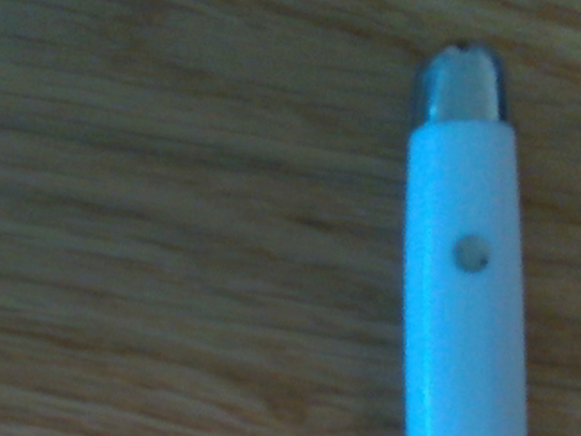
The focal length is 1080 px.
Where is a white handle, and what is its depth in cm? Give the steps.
Pixel: (467, 399)
Opposite edges: (406, 415), (526, 413)
Size in pixels = sqrt((526 - 406)^2 + (415 - 413)^2) = 120 px
Physical size: about 1.5 cm
Distance = focal length * physical size / size in pixels = 1080 * 1.5 / 120 = 13.5 cm
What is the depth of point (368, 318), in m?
0.160
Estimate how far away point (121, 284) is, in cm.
16.1
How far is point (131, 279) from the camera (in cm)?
16.1
